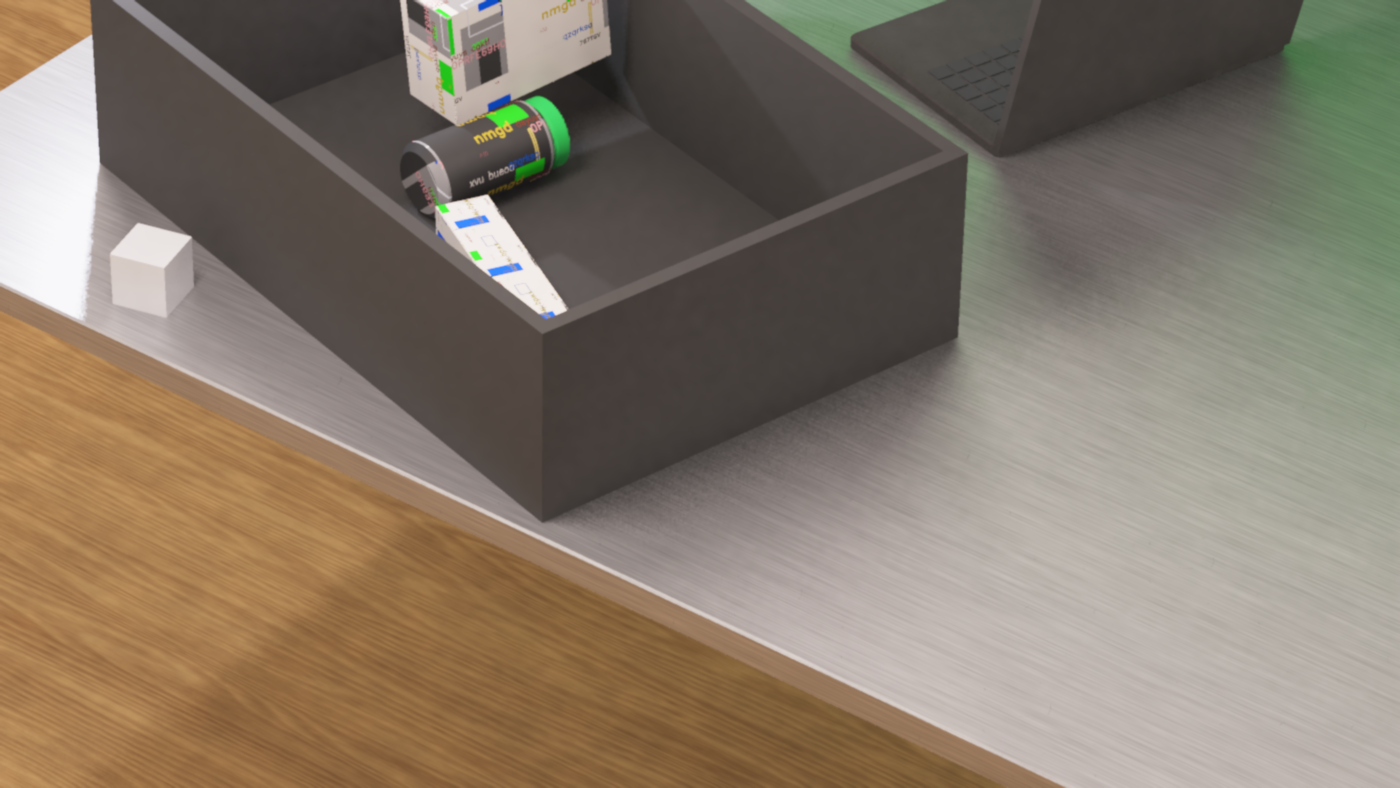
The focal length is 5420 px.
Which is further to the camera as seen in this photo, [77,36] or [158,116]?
[77,36]

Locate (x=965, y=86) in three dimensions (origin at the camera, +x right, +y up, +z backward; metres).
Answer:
(0.219, 0.253, -4.464)

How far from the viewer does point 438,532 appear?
5.190m

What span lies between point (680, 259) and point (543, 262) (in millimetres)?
108

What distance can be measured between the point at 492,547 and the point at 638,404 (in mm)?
1196

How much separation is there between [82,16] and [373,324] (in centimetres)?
192.8

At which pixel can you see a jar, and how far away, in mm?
[485, 154], 4288 mm

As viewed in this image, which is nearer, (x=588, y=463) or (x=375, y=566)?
(x=588, y=463)

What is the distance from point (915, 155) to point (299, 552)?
47.80 inches

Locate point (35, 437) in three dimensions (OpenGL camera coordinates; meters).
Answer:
(-0.650, -0.043, -5.303)

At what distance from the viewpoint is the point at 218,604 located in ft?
16.708

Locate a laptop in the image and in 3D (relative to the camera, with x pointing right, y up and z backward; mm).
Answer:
(1065, 58), at (293, 269, -4348)

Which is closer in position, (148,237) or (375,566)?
(148,237)

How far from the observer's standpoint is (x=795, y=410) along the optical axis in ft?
13.486

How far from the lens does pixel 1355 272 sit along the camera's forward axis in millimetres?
4275

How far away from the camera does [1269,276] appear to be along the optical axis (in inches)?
168.03

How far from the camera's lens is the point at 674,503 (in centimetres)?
401.2

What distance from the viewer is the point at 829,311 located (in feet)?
13.387

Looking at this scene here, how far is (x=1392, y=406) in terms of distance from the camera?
13.545 feet
